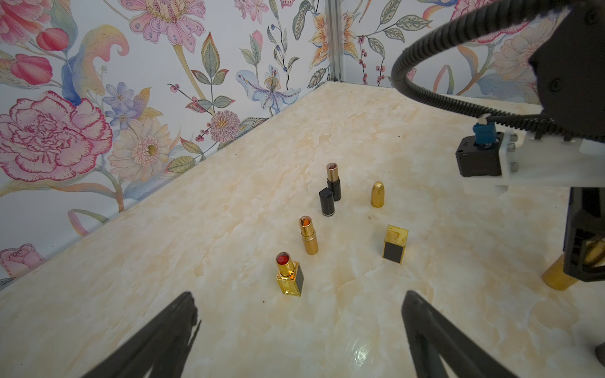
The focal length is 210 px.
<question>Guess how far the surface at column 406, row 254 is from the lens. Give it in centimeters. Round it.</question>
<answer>It's 27cm away.</answer>
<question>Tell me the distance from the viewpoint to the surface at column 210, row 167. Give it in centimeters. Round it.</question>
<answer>50cm, roughly.</answer>
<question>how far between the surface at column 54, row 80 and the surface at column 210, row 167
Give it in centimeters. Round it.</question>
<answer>roughly 28cm</answer>
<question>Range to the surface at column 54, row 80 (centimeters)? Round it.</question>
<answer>It's roughly 35cm from the lens.</answer>
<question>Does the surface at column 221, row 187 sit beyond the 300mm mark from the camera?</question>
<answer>yes</answer>
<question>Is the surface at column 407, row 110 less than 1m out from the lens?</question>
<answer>yes</answer>
